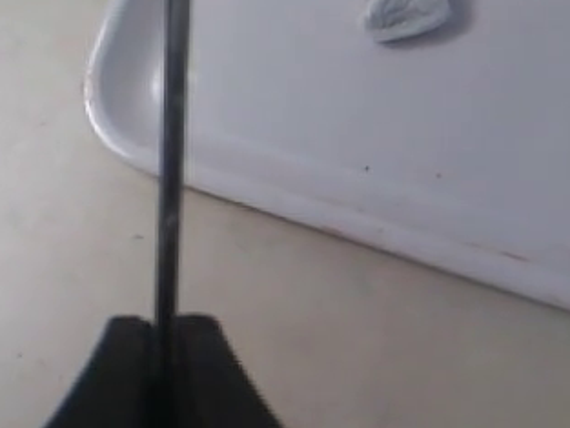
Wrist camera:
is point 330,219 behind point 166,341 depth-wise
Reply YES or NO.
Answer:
YES
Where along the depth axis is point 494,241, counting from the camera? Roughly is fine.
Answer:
24 cm
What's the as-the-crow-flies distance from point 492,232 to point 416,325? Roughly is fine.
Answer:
3 cm
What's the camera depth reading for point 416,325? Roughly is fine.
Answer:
24 cm
